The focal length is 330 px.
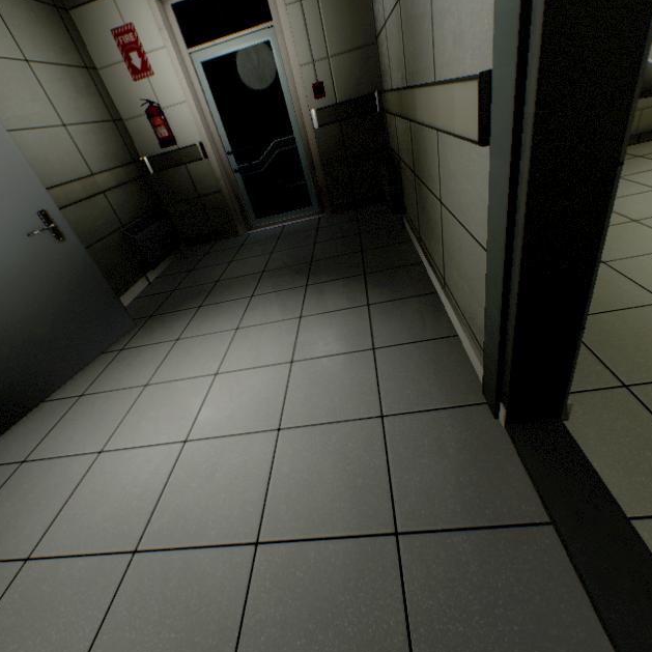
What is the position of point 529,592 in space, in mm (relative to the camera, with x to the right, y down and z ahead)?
(563, 738, 916)

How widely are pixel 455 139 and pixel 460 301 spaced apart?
77cm

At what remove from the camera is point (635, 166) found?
3.29 m

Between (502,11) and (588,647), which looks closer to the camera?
(502,11)

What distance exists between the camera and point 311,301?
2595mm

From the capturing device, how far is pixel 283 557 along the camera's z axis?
3.73 ft

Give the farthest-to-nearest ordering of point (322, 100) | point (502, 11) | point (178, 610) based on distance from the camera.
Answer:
point (322, 100)
point (178, 610)
point (502, 11)

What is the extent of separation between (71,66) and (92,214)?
4.94ft

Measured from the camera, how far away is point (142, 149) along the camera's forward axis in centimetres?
412

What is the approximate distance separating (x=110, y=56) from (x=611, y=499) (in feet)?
17.7

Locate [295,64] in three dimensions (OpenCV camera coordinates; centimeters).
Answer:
(-32, -281, 357)

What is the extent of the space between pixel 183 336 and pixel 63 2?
3761 millimetres

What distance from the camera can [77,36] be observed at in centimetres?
347

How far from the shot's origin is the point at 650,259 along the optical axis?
200 centimetres

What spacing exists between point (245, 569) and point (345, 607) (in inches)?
14.5

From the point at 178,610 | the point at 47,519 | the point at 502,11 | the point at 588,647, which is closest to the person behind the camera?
the point at 502,11

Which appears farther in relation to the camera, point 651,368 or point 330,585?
point 651,368

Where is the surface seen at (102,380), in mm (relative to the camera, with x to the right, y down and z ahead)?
(-1590, 390, 2363)

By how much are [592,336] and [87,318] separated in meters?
3.26

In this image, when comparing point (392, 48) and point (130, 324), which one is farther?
point (130, 324)

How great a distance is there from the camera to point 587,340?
63.2 inches

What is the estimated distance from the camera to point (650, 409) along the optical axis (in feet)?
4.11

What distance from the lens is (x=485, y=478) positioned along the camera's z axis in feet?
3.91
